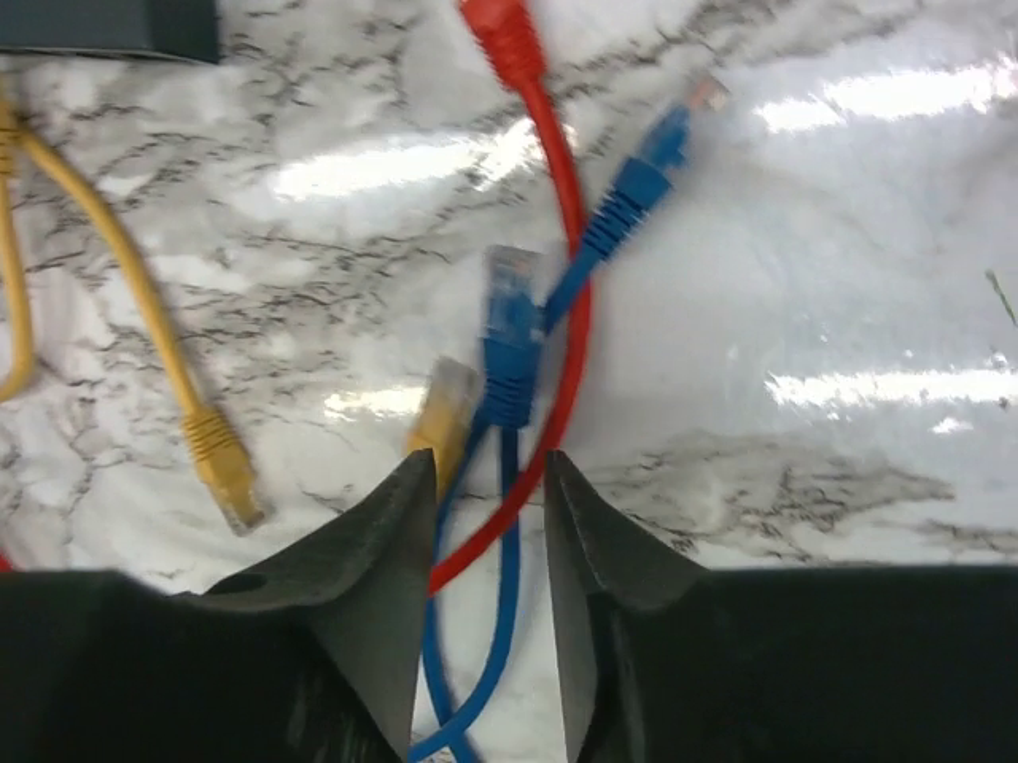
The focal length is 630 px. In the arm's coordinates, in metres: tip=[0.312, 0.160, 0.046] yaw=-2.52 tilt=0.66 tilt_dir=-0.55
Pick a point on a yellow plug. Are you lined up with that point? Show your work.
Yellow plug: at (447, 412)
Where the gripper would land if lowered straight down: (512, 437)
Gap right in the image ≈ -0.020 m
Gap up in the image ≈ 0.005 m
Image right, in the arm's axes = (cos(yaw), sin(yaw)) = (cos(-2.52), sin(-2.52)) = (-0.813, -0.582)
Image up, in the arm's axes = (-sin(yaw), cos(yaw)) = (0.582, -0.813)
Move = gap right * image right + gap up * image up = -0.020 * (-0.813, -0.582) + 0.005 * (0.582, -0.813) = (0.019, 0.008) m
New position = tip + move = (0.312, 0.160) + (0.019, 0.008) = (0.331, 0.168) m
Distance to move = sqrt(0.019^2 + 0.008^2) = 0.021 m
Lined up (within 0.02 m)? 0.021 >= 0.02, so no
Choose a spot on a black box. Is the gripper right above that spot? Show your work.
Black box: at (178, 30)
Where the gripper would land if lowered straight down: (512, 437)
Gap right in the image ≈ -0.080 m
Gap up in the image ≈ 0.103 m
Image right, in the arm's axes = (cos(yaw), sin(yaw)) = (cos(-2.52), sin(-2.52)) = (-0.813, -0.582)
Image up, in the arm's axes = (-sin(yaw), cos(yaw)) = (0.582, -0.813)
Move = gap right * image right + gap up * image up = -0.080 * (-0.813, -0.582) + 0.103 * (0.582, -0.813) = (0.125, -0.037) m
New position = tip + move = (0.312, 0.160) + (0.125, -0.037) = (0.437, 0.123) m
Distance to move = sqrt(0.125^2 + (-0.037)^2) = 0.130 m
Lined up (within 0.02 m)? 0.130 >= 0.02, so no
